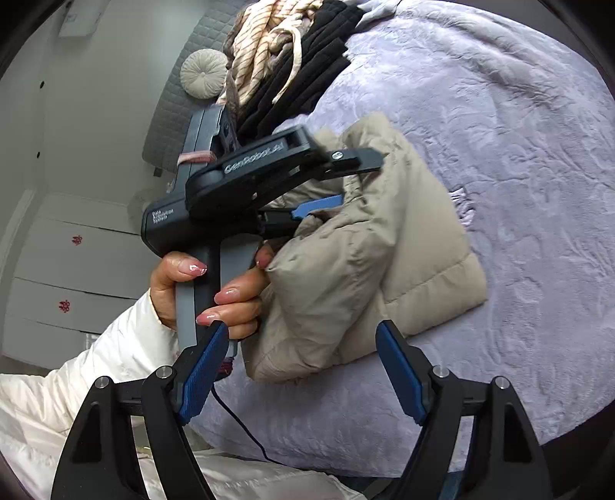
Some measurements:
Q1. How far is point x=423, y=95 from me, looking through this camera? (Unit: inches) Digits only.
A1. 10.6

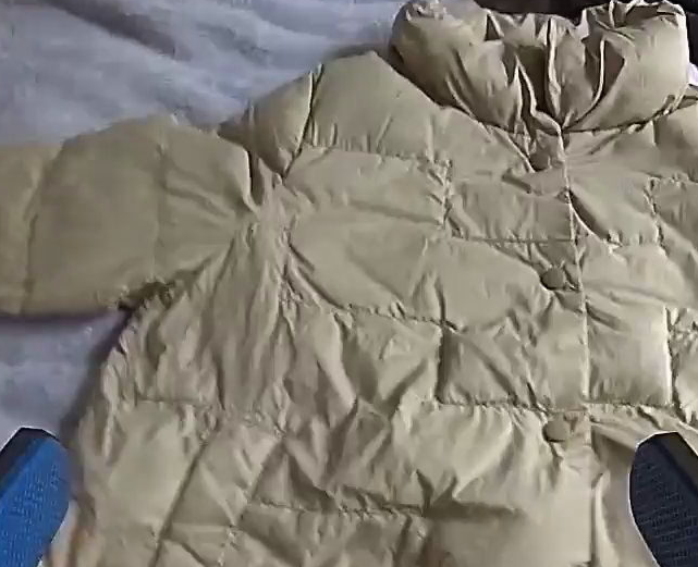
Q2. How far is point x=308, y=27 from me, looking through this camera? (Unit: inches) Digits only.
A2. 18.8

